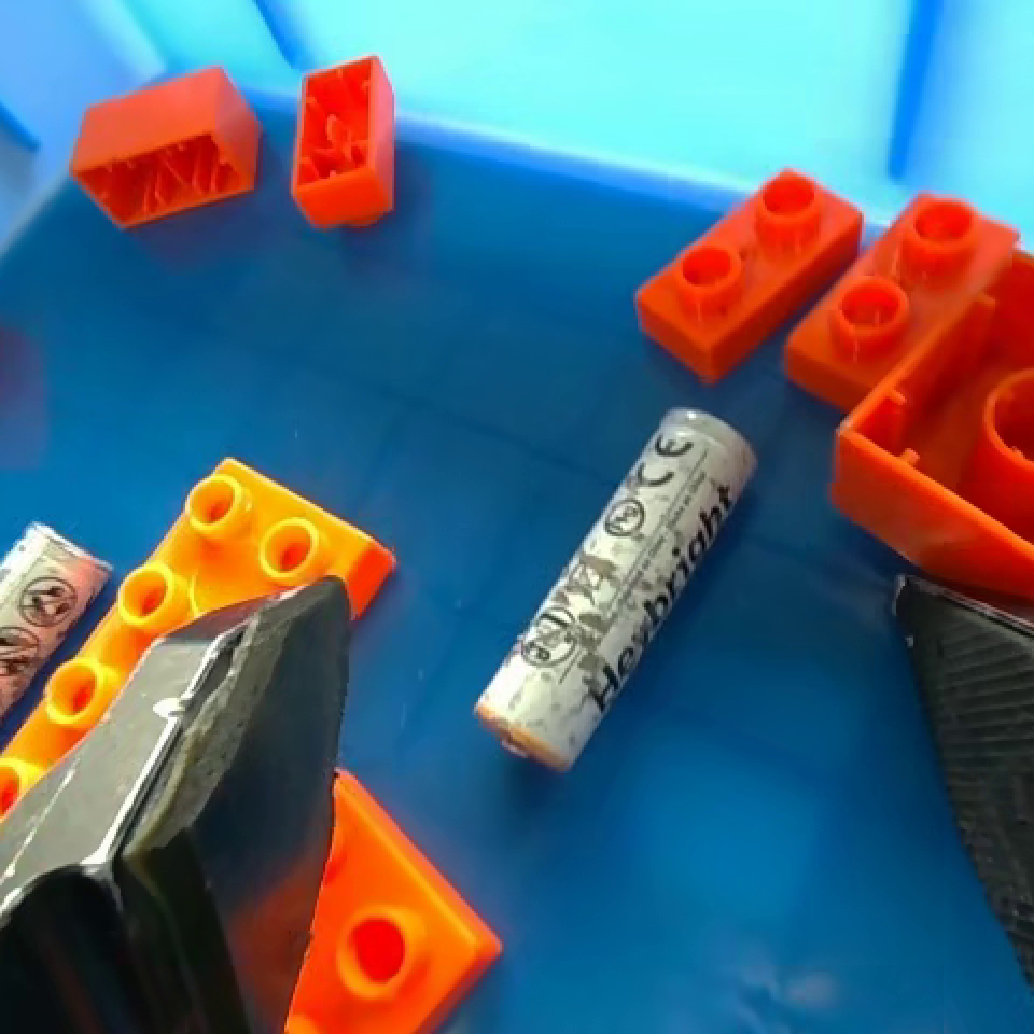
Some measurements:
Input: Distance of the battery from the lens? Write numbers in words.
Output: Ten centimetres
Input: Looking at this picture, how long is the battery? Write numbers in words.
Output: Five centimetres
